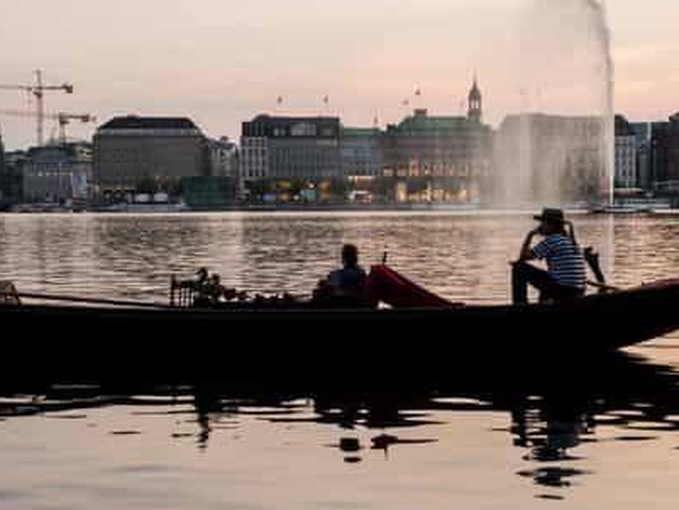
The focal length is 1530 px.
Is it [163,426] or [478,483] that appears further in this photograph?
[163,426]

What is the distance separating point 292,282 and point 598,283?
26550 millimetres

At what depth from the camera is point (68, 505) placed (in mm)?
14883

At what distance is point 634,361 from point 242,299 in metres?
7.39

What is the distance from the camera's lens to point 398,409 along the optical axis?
22093 mm

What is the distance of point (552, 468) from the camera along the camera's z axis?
17166 mm

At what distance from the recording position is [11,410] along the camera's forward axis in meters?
22.0

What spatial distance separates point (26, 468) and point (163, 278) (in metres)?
41.6

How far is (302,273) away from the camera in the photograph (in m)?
60.8

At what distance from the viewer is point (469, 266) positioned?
67245 mm

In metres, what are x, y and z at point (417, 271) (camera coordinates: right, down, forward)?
(3.20, 0.70, 63.31)

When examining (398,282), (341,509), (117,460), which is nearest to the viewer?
(341,509)

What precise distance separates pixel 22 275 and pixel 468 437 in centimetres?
4670

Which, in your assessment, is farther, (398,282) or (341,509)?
(398,282)

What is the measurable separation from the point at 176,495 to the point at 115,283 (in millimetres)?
40478

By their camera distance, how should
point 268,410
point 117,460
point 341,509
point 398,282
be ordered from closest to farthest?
point 341,509, point 117,460, point 268,410, point 398,282

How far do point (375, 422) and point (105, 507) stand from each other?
21.5 ft

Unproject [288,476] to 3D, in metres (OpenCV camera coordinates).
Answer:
(-0.55, 2.40, 16.55)

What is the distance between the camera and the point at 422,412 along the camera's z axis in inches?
855

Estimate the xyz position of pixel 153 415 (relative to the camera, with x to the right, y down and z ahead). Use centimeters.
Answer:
(-262, 227, 2147)

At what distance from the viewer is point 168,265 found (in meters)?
71.5

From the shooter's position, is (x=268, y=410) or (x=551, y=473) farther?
(x=268, y=410)

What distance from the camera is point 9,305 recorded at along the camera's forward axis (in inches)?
1051
